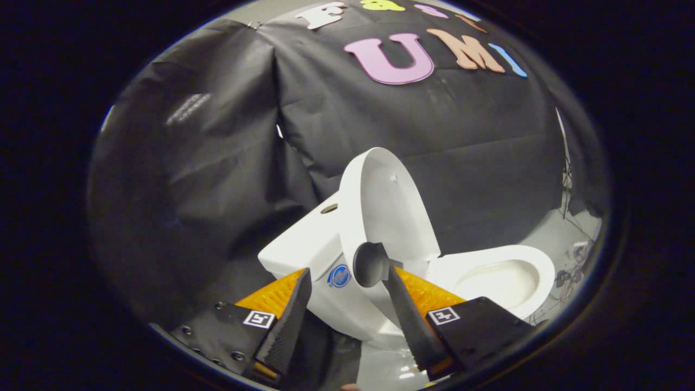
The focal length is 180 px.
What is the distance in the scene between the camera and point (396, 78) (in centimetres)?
44.0

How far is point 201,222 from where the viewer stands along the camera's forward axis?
260 millimetres

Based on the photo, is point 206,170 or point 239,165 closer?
point 206,170

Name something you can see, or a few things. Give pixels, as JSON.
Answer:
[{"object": "tank", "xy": [304, 244]}]

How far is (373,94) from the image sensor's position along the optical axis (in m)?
0.482

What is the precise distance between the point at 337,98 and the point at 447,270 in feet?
2.354

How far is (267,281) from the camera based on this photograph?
1.029ft

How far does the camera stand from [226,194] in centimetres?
31.6

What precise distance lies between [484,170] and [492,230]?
0.930 feet

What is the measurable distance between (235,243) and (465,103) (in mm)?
806

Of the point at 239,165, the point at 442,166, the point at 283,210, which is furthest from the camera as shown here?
the point at 442,166

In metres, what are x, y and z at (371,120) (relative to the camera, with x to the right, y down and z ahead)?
(0.059, -0.306, 0.522)

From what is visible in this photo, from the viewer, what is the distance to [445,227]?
1.956 ft

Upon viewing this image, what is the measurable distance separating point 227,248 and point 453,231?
709mm

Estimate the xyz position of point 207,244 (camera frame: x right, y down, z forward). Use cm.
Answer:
(-29.4, 9.7, 26.1)

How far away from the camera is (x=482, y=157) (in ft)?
1.573

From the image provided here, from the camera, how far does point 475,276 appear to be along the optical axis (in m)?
0.394

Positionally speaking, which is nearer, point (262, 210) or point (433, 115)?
point (262, 210)
